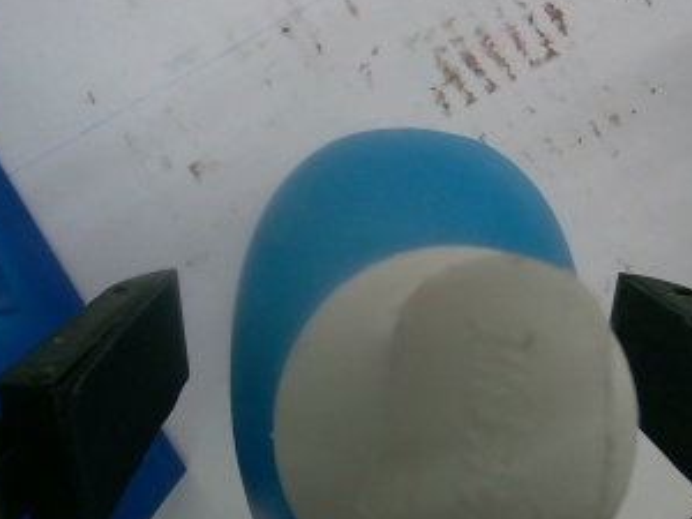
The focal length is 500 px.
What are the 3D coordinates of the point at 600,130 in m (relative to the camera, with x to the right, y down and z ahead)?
(0.119, -0.060, 0.233)

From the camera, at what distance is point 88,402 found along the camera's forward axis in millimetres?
66

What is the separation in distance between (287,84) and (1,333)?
152 mm

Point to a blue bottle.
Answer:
[363,204]

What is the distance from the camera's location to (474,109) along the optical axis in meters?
0.23

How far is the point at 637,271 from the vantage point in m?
0.23

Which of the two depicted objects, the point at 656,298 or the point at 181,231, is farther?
the point at 181,231

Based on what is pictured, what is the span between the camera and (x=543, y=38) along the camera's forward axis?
0.23 metres

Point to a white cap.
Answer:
(455, 400)

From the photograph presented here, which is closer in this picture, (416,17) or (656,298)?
(656,298)

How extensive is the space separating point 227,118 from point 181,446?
6.04 inches

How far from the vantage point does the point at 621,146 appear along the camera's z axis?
0.23 metres

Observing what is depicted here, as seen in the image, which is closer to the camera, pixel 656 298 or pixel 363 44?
pixel 656 298

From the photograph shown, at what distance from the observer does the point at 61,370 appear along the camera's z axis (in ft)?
0.21

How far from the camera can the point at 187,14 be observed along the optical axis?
228 mm

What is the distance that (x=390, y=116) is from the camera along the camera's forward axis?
23.1 centimetres

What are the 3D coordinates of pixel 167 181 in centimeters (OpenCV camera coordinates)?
(-8.2, -3.6, 22.9)

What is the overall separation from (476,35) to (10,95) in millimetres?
216

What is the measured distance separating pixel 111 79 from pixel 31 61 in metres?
0.04
